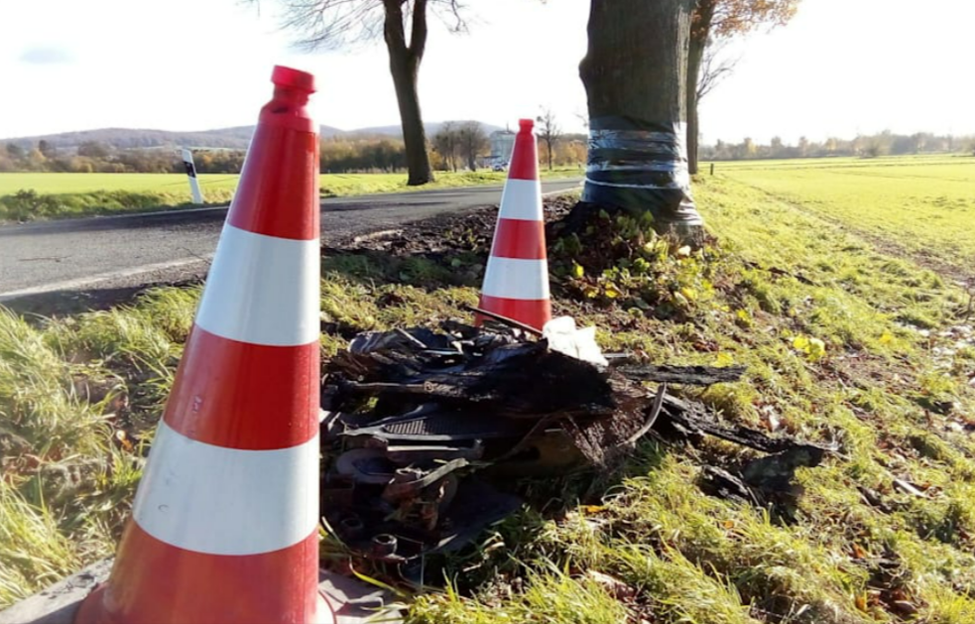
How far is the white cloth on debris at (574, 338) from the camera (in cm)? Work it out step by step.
Opposite edges: (542, 335), (605, 358)
True size ≈ 27.6 cm
Apparent size = √((605 - 542)² + (358 - 335)²) = 67 px
Focal length ≈ 650 px
Depth = focal length · true size / apparent size = 650 · 27.6 / 67 = 267.8 cm
